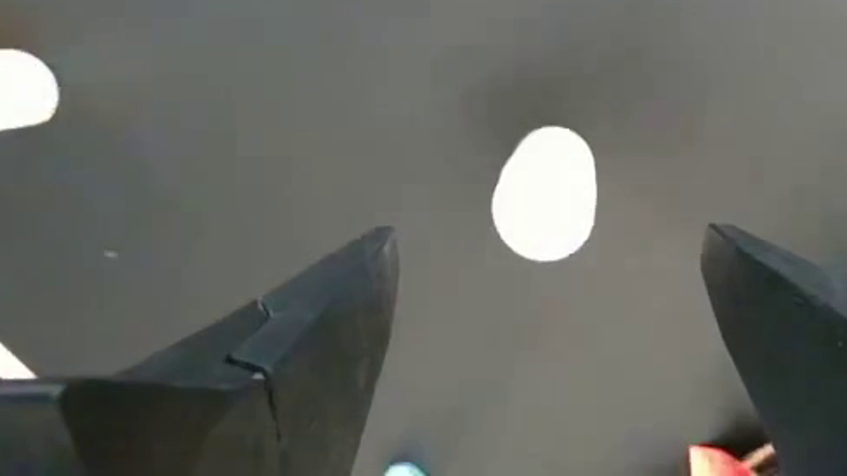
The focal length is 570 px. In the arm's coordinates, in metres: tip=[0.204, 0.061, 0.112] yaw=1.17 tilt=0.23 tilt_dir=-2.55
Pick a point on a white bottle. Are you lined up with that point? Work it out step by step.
White bottle: pixel (545, 195)
Going straight down, the gripper lands at: (595, 140)
Gap right in the picture ≈ -0.012 m
Gap up in the picture ≈ -0.006 m
Picture right, in the arm's axes = (cos(yaw), sin(yaw)) = (cos(1.17), sin(1.17)) = (0.390, 0.921)
Picture up, in the arm's axes = (-sin(yaw), cos(yaw)) = (-0.921, 0.390)
Move = gap right * picture right + gap up * picture up = -0.012 * (0.390, 0.921) + (-0.006) * (-0.921, 0.390) = (0.001, -0.013) m
Goal = tip + move = (0.204, 0.061) + (0.001, -0.013) = (0.205, 0.048) m
Distance to move = sqrt(0.001^2 + (-0.013)^2) = 0.013 m
Lined up (within 0.02 m)? 0.013 < 0.02, so yes
